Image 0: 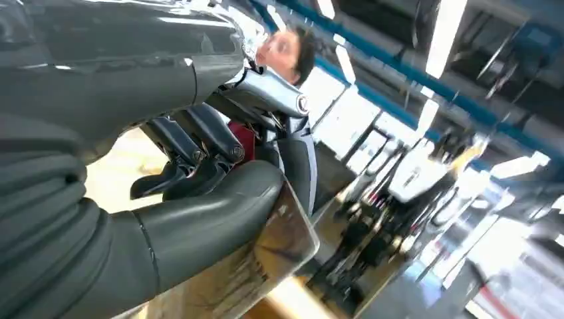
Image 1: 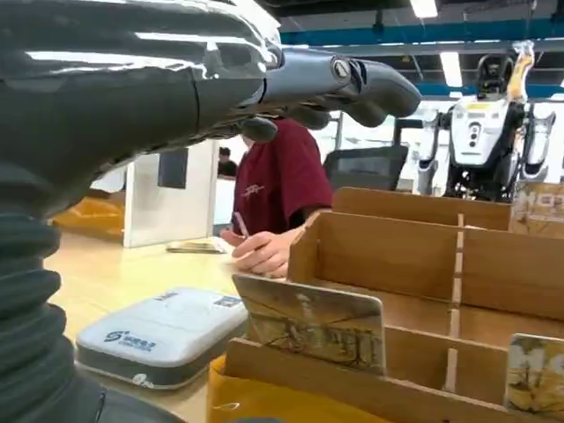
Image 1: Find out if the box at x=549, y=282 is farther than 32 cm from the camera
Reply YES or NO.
NO
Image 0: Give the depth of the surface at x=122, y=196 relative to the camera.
Its depth is about 44.1 cm.
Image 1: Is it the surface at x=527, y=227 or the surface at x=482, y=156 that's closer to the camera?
Going with the surface at x=527, y=227.
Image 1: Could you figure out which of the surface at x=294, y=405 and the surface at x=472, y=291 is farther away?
The surface at x=472, y=291, by depth.
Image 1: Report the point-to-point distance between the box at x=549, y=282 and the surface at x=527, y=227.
Somewhere around 3.4 cm.
